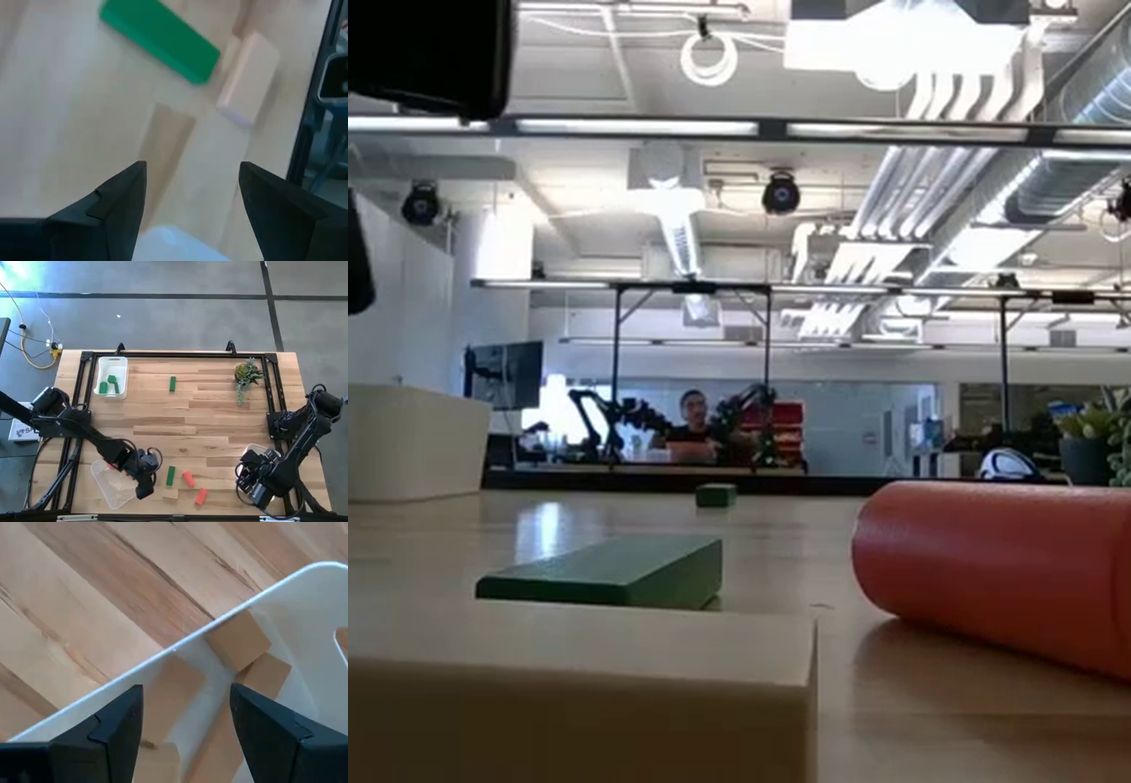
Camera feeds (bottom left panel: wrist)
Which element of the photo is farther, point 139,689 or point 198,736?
point 198,736

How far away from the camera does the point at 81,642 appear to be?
6.99 inches

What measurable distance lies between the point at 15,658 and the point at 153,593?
116 millimetres

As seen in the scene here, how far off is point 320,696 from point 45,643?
8.76 inches

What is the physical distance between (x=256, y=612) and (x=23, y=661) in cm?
18.5

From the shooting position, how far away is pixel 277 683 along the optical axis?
0.173m

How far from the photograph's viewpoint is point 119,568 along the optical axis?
177mm

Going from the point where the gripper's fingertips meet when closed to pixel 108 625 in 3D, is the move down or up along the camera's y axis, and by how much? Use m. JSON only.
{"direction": "up", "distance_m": 0.039}

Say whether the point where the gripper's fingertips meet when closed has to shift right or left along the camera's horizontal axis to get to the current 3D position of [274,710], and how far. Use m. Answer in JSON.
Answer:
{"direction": "right", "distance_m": 0.026}

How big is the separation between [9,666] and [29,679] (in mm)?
18

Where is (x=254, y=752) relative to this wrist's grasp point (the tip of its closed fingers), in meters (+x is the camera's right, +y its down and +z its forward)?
(0.021, 0.017, -0.026)

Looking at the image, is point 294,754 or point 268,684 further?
point 268,684

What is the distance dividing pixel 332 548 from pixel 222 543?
0.093m

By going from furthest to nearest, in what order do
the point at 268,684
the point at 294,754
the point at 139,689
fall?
the point at 268,684 > the point at 139,689 > the point at 294,754

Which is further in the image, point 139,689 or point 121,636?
point 121,636

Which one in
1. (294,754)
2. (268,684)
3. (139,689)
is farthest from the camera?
(268,684)

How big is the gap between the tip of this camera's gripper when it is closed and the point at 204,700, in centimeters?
8.4

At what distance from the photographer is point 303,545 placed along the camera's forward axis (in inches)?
7.51

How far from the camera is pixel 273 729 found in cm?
7.1

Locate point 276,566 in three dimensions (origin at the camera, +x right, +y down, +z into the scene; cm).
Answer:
(8.2, -6.9, 19.0)

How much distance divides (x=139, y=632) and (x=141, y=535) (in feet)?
0.240

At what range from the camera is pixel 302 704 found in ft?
0.655

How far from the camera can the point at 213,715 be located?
0.191 meters

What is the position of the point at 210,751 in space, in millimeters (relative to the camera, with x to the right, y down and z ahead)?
(27, 75, 178)

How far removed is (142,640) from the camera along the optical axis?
182 mm

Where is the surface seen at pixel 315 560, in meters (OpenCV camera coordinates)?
(0.115, -0.075, 0.193)

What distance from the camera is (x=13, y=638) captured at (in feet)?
0.564
